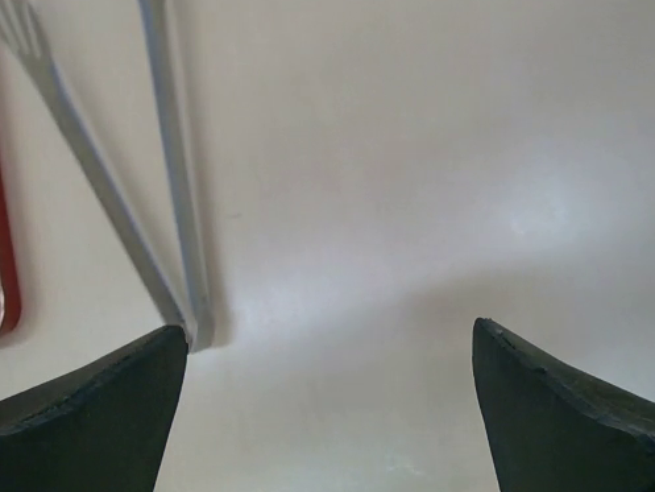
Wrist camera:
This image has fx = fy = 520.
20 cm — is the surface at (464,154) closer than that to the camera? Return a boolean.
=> false
